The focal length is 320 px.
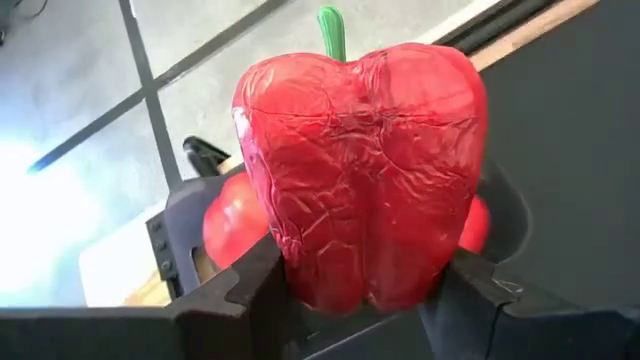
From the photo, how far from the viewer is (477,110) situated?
0.07 metres

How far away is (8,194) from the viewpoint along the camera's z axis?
183.7 cm

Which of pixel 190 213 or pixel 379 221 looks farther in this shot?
pixel 190 213

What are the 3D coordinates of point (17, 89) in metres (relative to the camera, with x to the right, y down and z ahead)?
(-1.916, -0.590, 2.013)

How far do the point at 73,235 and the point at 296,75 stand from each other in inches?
77.75

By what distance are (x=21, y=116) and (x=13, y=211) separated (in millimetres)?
592

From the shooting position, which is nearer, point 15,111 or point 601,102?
point 601,102

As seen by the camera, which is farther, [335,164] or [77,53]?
[77,53]

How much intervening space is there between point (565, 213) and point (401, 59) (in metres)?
0.23

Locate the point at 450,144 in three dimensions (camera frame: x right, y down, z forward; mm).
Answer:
(26, -8, 67)

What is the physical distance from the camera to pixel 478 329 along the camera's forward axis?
0.212ft

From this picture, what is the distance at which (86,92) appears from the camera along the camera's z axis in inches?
70.46

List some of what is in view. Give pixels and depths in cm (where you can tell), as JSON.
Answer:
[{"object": "bright red bell pepper", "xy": [360, 161], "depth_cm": 7.0}, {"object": "dark grey basket", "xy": [178, 235], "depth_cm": 24.5}, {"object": "green stem", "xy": [330, 31]}]

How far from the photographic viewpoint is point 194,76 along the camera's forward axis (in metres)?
1.56

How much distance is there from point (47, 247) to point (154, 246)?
1.84m

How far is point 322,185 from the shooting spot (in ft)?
0.24

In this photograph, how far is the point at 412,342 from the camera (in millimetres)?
247

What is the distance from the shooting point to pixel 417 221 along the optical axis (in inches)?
2.85
